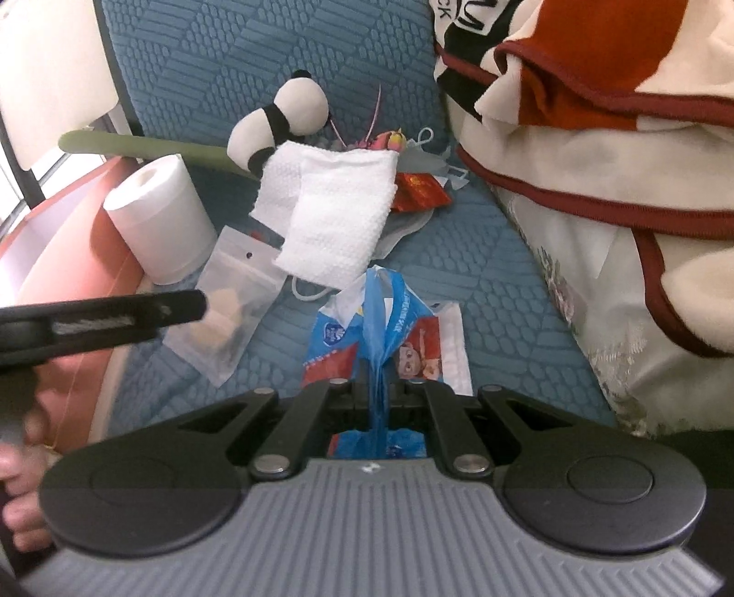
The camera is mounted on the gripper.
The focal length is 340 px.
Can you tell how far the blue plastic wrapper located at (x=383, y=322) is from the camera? 0.145 m
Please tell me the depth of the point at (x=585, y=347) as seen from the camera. 0.184 m
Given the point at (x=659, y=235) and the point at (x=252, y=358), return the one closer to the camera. the point at (x=659, y=235)
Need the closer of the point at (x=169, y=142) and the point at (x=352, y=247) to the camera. the point at (x=352, y=247)
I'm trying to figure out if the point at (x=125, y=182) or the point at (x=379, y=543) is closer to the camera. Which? the point at (x=379, y=543)
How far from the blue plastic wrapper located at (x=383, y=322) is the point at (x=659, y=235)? 0.137 m
